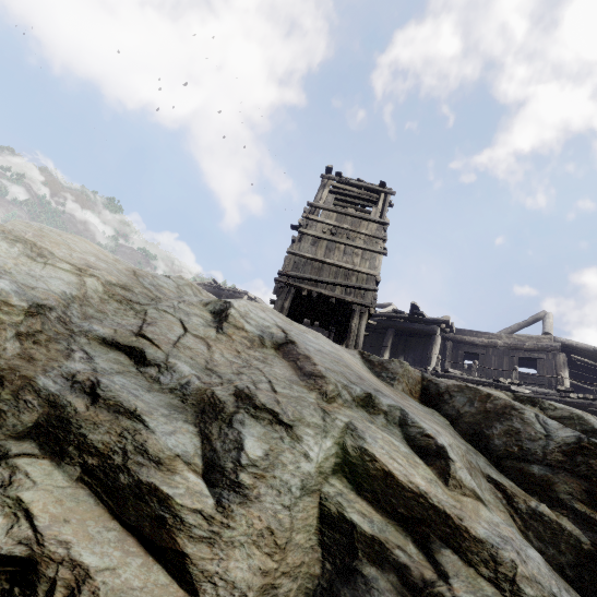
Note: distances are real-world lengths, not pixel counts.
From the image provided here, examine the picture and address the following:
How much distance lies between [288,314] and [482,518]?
1260 centimetres

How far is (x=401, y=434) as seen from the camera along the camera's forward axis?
172 inches

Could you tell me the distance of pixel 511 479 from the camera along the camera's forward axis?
540 cm

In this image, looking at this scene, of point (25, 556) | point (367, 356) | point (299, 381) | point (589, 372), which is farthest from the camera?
point (589, 372)

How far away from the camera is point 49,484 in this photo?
279cm

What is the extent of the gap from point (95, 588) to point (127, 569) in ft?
0.76

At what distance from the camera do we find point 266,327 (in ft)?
16.8

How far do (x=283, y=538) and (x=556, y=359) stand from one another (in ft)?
58.2

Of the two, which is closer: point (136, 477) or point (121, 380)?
point (136, 477)

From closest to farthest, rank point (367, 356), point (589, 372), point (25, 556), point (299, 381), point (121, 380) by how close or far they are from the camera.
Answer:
1. point (25, 556)
2. point (121, 380)
3. point (299, 381)
4. point (367, 356)
5. point (589, 372)

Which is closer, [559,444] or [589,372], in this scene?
[559,444]

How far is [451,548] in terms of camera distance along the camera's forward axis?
11.4 feet

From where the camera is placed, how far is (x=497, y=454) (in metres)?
5.63

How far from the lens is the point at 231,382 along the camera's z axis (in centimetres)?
383

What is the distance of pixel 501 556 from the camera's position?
3.48 metres

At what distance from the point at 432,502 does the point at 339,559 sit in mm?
1073

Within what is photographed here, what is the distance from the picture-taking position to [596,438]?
18.0 ft

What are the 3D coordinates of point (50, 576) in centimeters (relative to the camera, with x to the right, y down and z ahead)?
(-177, 198, 243)

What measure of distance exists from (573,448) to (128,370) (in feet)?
20.0

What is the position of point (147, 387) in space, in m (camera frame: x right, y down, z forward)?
(-1.56, 0.92, 3.54)

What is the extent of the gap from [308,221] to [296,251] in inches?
68.1

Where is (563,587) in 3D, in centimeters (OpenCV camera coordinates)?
(298, 326, 408)

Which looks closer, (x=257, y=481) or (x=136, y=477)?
(x=136, y=477)
